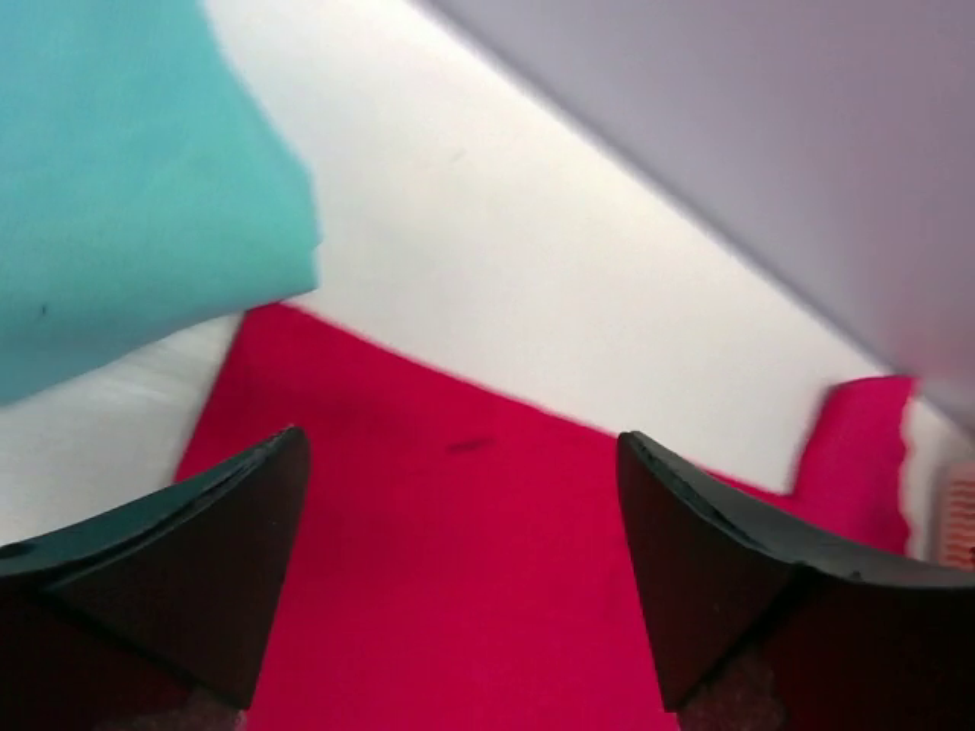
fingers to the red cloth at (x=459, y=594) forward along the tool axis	0.012 meters
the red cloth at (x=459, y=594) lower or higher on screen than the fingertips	lower
